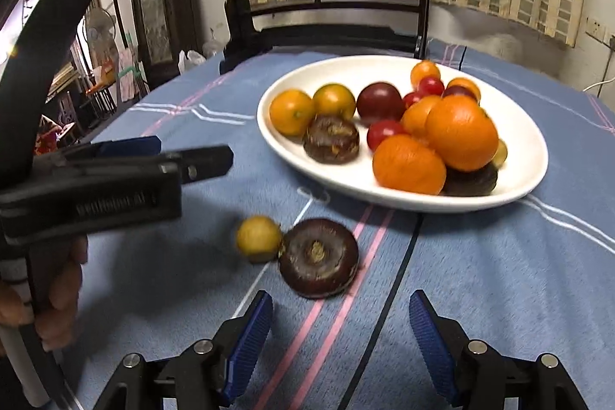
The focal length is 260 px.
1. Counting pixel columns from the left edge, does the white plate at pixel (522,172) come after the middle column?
yes
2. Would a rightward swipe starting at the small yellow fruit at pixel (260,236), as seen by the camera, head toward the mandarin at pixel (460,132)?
yes
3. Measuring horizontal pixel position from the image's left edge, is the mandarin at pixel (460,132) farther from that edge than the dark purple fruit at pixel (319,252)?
yes
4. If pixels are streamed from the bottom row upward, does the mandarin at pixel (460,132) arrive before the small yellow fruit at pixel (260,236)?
no
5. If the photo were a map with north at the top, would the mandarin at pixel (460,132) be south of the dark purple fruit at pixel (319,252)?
no
